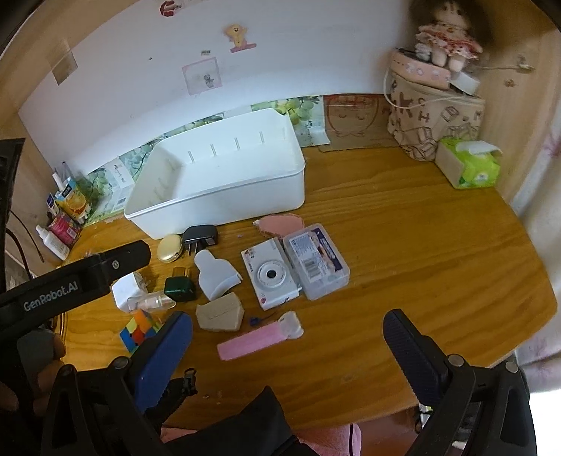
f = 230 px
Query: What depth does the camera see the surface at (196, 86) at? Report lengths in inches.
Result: about 15.7 inches
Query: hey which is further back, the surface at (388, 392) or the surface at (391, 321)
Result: the surface at (388, 392)
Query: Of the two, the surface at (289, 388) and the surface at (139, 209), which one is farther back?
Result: the surface at (139, 209)
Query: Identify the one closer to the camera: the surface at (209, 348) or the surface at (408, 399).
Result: the surface at (408, 399)
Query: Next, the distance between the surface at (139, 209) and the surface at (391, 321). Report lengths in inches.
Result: about 17.1 inches
